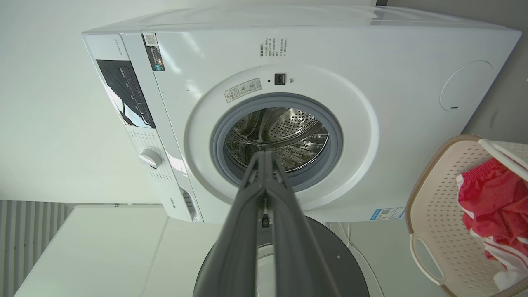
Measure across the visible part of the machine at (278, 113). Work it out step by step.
True size ≈ 80.3 cm
Edge pixels: (118, 114), (472, 113)
Apparent size = sqrt((472 - 118)^2 + (114 - 113)^2) = 354 px
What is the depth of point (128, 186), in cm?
126.5
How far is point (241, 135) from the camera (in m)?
0.956
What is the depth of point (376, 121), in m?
0.457
